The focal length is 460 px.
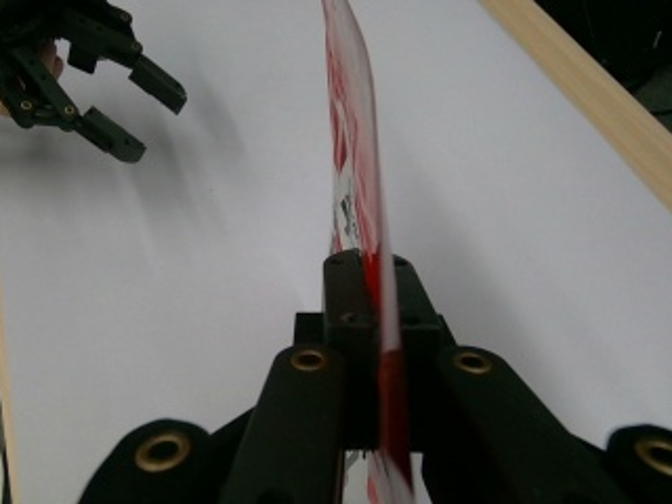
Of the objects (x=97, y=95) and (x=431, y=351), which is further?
(x=97, y=95)

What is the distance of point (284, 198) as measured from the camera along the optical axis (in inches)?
14.45

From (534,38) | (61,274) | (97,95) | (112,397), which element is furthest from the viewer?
(534,38)

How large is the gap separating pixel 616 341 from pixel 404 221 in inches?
6.62

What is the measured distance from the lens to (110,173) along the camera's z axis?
0.38 m

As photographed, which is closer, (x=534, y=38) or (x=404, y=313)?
(x=404, y=313)

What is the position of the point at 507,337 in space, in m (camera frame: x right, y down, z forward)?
(0.117, 0.059, 0.318)

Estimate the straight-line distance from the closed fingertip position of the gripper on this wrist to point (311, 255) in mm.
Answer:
231

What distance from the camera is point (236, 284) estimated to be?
0.33m

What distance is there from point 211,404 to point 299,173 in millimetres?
192

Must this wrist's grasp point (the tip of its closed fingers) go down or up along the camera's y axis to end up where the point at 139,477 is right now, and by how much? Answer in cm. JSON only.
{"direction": "down", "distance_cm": 1.9}

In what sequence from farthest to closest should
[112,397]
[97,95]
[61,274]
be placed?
1. [97,95]
2. [61,274]
3. [112,397]

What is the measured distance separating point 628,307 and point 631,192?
0.10 metres

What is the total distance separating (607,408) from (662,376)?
47 millimetres

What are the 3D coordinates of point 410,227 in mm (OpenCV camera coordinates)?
(57, -19, 356)

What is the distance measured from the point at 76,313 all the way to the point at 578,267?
0.37m

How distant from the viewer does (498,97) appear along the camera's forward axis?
16.54 inches

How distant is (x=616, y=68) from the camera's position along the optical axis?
4.575 feet

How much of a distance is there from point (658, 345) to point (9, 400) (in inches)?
17.35

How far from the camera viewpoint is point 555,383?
12.03 inches

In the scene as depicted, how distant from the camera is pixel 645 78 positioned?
1430 millimetres

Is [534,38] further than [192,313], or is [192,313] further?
[534,38]

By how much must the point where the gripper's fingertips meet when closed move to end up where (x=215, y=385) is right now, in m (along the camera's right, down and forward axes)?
(-0.085, 0.082, 0.187)

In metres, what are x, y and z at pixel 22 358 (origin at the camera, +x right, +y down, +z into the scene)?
(-0.218, 0.074, 0.307)

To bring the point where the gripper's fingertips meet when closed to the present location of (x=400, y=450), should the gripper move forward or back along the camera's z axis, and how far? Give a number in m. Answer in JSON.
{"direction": "back", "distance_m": 0.040}

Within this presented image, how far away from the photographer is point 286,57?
0.44m

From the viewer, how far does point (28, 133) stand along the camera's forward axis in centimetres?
39.7
